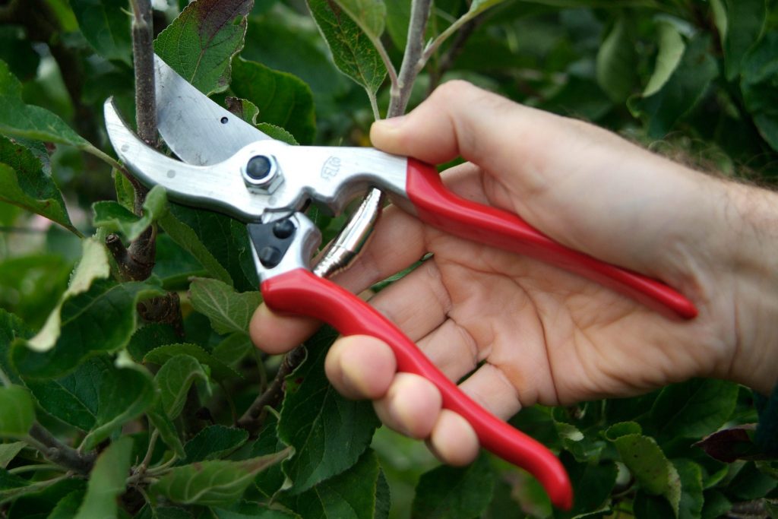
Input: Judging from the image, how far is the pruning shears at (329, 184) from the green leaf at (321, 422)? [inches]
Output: Roughly 3.2 in.
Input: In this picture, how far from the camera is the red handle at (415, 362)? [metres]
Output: The red handle at (415, 362) sits about 0.380 m away.
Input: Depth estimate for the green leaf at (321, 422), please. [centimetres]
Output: Its depth is about 39.8 cm.
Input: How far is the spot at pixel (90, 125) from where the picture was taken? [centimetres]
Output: It's 54.5 cm away.
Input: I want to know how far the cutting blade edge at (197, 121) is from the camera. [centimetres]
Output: The cutting blade edge at (197, 121) sits about 40.8 cm away.
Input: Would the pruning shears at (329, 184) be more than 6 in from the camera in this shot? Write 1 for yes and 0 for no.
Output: 1
